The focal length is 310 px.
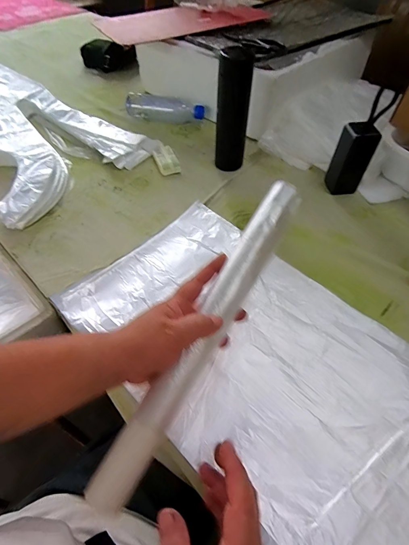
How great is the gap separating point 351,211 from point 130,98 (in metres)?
0.648

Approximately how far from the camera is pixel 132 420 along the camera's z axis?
0.307 metres

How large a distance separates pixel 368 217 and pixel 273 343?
0.351 meters

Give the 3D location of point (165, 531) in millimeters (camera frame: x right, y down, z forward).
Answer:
(-30, 200, 240)

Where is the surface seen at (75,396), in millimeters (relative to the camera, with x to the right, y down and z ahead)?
(-125, 121, 304)

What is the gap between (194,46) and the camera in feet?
2.461

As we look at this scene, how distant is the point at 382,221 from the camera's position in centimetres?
60.5

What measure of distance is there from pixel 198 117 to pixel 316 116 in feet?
0.967

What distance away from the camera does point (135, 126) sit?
889mm

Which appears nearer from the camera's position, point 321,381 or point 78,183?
point 321,381

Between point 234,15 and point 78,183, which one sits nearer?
point 78,183

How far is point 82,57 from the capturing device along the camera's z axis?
42.57 inches

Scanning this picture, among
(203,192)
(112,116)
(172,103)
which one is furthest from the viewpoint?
(112,116)

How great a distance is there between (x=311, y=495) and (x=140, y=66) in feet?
3.528

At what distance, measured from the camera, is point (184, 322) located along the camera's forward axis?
1.000ft

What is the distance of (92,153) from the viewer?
2.464 feet

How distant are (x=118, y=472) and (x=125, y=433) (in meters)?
0.034

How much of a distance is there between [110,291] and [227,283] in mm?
230

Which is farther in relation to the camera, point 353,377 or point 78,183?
point 78,183

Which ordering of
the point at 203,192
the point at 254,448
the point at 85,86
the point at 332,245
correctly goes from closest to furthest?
the point at 254,448 → the point at 332,245 → the point at 203,192 → the point at 85,86

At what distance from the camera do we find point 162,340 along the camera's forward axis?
30.2 centimetres

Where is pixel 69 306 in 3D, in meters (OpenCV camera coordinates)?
(-0.204, 0.051, 0.470)

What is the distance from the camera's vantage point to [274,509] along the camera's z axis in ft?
1.062
